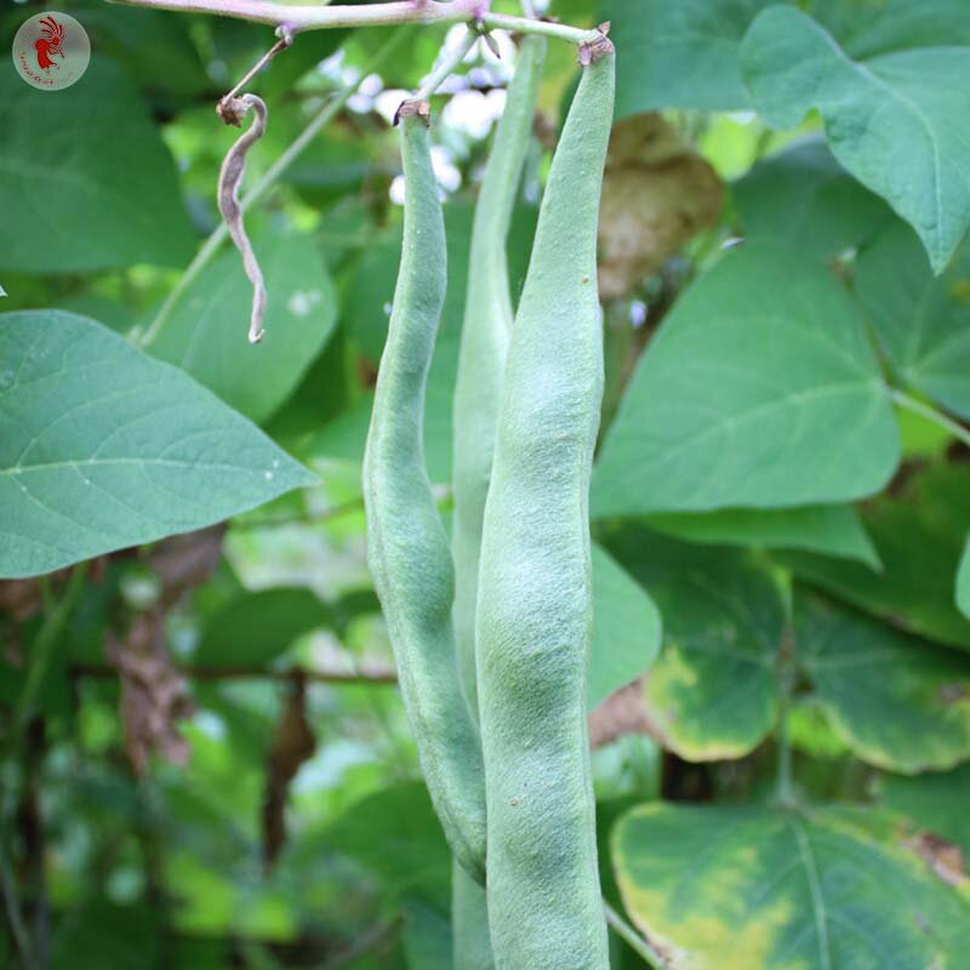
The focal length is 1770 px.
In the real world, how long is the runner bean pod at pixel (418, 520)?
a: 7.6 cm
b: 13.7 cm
b: 13.7 cm
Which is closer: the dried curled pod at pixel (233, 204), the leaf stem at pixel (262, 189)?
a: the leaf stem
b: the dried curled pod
b: the dried curled pod
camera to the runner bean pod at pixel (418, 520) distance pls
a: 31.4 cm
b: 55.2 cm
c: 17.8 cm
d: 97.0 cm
a: 31.4 cm
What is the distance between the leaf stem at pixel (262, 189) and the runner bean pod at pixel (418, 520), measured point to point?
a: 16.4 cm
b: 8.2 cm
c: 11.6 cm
c: 11.6 cm
